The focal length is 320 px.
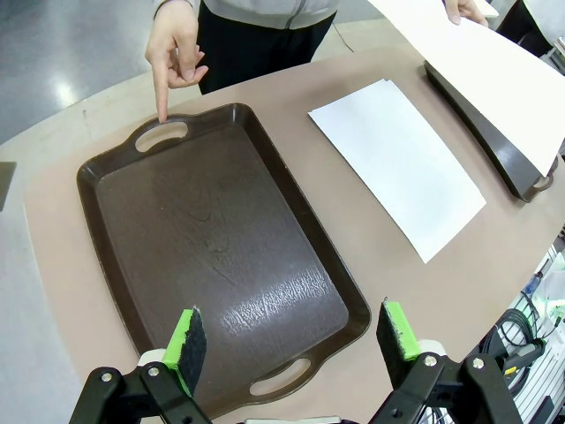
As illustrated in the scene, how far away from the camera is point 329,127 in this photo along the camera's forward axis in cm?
52.1

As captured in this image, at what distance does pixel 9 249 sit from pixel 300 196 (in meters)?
1.53

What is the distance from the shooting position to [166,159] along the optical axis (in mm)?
448

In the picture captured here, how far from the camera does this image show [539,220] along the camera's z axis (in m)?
0.55

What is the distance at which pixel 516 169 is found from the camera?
57.8cm

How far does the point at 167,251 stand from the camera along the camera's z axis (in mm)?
403

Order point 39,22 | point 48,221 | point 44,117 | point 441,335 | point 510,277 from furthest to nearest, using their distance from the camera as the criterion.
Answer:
1. point 39,22
2. point 44,117
3. point 510,277
4. point 441,335
5. point 48,221

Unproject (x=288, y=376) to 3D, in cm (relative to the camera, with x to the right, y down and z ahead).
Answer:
(1.0, 20.8, 36.8)

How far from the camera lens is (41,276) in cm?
36.1

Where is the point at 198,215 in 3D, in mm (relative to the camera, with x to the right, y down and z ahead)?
(-113, 3, 428)

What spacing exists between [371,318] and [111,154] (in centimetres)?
43.4

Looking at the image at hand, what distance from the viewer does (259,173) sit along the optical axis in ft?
1.52

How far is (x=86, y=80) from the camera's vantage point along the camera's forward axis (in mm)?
1514

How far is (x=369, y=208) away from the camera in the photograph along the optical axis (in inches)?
18.87

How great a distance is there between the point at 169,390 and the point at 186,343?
3.0 cm

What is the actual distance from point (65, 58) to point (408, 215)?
2.17m

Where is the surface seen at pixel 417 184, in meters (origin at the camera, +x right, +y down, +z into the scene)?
(0.235, -0.049, 0.512)

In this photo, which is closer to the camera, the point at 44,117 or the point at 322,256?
the point at 322,256

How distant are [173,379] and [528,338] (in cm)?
86.8

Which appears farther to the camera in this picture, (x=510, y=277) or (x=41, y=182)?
(x=510, y=277)

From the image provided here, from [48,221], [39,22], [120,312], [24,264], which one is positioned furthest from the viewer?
[39,22]

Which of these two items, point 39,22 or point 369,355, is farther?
point 39,22

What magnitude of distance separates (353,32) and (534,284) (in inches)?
79.36
